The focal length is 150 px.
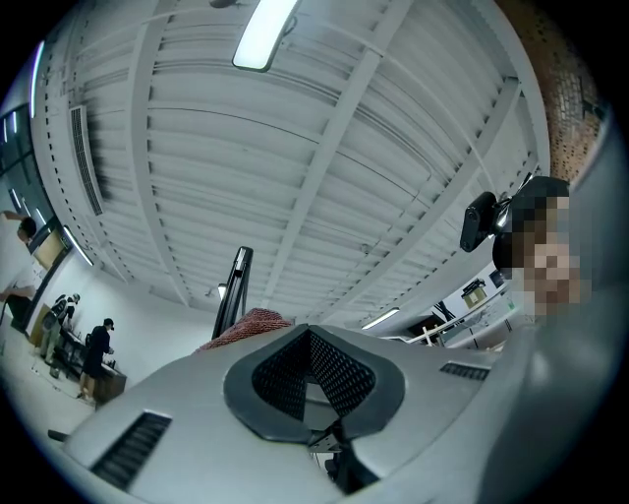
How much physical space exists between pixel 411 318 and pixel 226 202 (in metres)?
4.93

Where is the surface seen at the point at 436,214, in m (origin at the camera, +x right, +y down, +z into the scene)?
(1.449, -0.390, 1.402)

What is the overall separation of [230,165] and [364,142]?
1.12m

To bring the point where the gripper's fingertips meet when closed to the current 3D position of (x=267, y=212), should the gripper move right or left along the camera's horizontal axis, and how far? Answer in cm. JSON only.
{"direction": "left", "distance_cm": 44.6}

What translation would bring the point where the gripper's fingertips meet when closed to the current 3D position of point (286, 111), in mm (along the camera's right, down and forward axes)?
(-188, -1029, 728)

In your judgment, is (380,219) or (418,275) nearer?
(380,219)

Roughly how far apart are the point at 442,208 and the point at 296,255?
187.2 centimetres

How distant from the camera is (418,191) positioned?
1.31 meters

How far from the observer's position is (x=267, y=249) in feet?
5.92

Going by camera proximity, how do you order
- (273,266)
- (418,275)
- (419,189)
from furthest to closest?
(418,275), (273,266), (419,189)

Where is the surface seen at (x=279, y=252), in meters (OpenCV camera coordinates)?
(-0.372, 0.054, 1.700)

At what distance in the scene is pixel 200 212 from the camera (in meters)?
1.36

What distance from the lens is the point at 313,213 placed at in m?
1.48

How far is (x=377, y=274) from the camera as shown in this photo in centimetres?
214.8

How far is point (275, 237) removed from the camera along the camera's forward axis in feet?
5.50

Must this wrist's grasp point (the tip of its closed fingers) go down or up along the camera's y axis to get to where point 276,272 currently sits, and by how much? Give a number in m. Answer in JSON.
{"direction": "down", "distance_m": 0.266}

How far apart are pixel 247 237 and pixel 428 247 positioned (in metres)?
2.55

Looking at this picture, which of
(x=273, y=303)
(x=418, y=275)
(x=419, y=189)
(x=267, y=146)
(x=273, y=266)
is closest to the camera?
(x=267, y=146)

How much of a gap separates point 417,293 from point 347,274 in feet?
6.13

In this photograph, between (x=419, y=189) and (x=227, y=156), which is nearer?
(x=227, y=156)

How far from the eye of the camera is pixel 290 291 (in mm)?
2612

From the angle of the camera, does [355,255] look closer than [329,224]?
No

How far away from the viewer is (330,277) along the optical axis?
7.638 ft

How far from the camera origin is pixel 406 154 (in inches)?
41.39

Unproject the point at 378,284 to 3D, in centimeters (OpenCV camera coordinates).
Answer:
(125.8, 69.6, 260.1)

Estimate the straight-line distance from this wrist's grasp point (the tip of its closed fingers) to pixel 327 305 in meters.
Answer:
3.30

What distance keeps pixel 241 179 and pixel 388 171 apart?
1324mm
